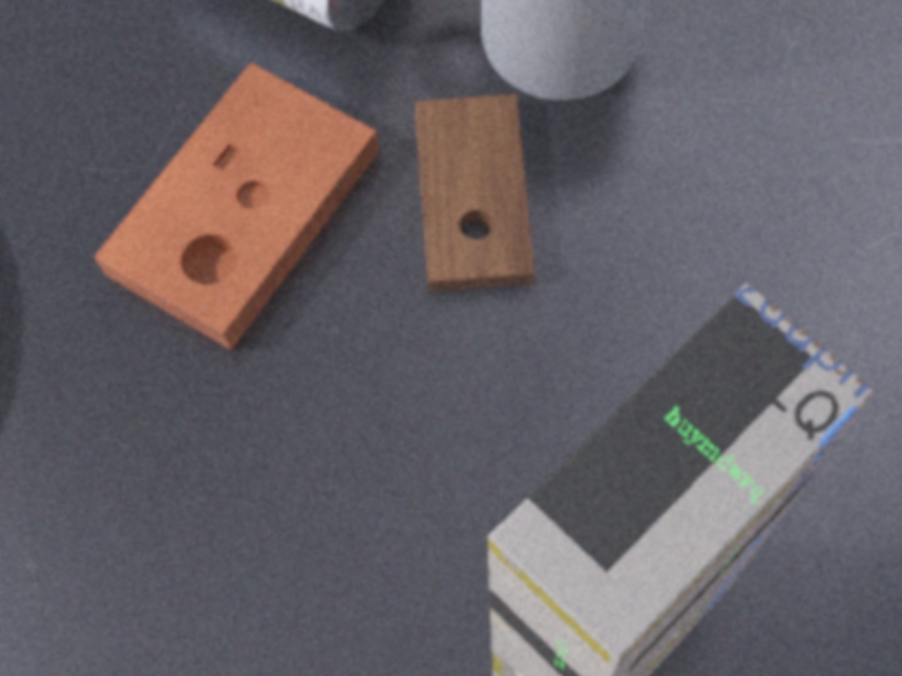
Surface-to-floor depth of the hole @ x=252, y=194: 5 mm
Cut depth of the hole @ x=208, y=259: 13 mm
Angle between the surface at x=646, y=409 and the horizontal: 0°
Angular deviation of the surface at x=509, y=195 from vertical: 90°
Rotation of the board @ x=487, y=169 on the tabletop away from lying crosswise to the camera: 86°
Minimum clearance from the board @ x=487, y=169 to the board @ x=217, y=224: 19 mm
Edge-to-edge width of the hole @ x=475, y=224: 16 mm
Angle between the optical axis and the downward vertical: 23°
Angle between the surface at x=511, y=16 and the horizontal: 90°
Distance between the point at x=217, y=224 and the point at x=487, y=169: 128 mm
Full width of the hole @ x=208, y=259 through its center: 26 mm
